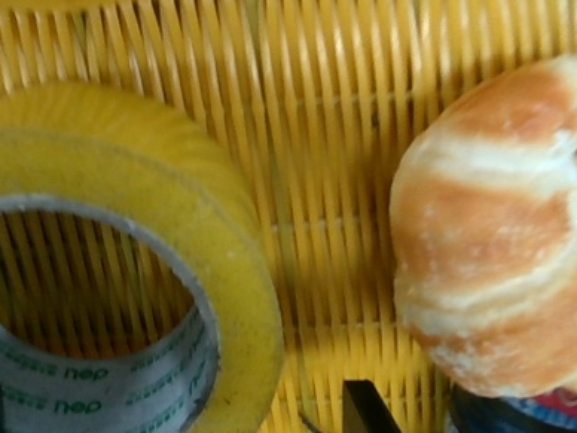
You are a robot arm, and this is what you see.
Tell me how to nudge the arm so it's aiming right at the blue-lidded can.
Right by 10 centimeters, then down by 1 centimeter.

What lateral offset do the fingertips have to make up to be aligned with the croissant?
Right by 8 centimeters.

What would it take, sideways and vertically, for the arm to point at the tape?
Left by 5 centimeters, then up by 2 centimeters.

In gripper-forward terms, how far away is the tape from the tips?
3 centimeters.

